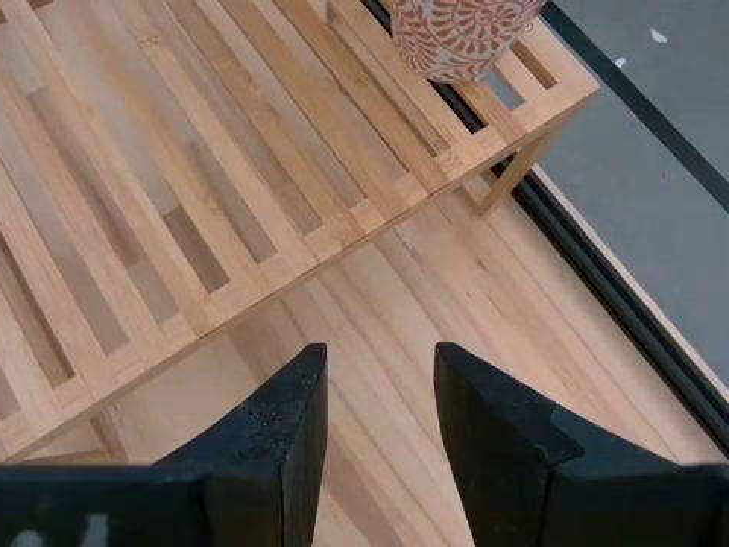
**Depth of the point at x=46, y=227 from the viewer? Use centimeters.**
25.9 centimeters

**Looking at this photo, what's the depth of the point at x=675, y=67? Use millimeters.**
1660 millimeters

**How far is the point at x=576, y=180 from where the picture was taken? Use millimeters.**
1497 millimeters

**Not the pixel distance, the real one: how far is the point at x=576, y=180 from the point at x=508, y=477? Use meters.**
1.582 meters

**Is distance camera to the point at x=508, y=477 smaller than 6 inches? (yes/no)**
Yes

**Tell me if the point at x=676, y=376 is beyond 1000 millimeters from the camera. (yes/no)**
No

